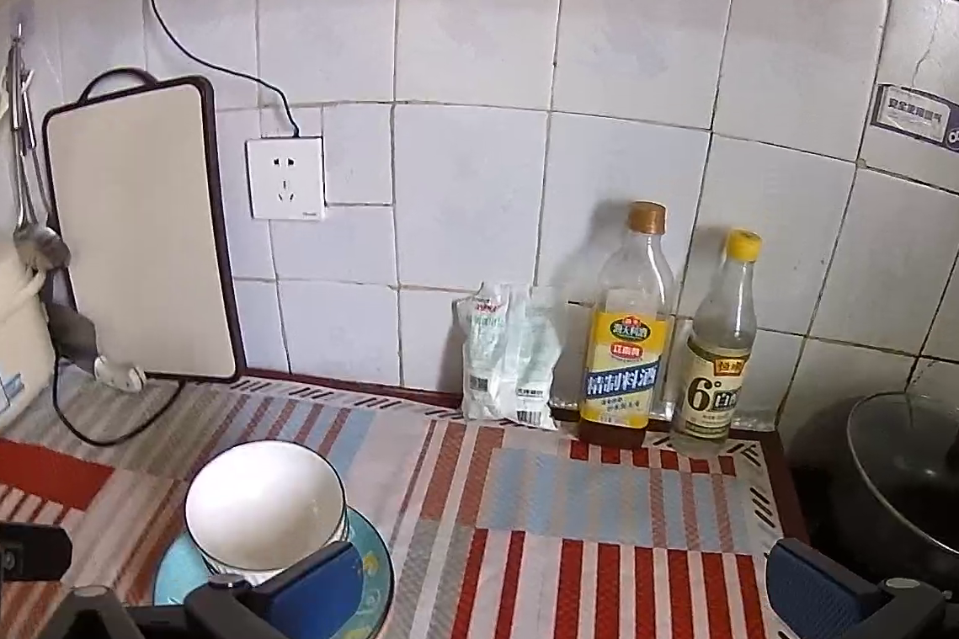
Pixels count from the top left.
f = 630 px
Toward the yellow-labelled cooking wine bottle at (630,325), the dark pot at (934,499) must move in the image in this vertical direction: up.
In this picture, the wall socket is positioned, with respect to the dark pot at (934,499), to the left.
Horizontal move in the image needed to bring the dark pot at (934,499) to the yellow-labelled cooking wine bottle: left.
The wall socket is the target; the vertical direction the dark pot at (934,499) needs to travel in the image is up.
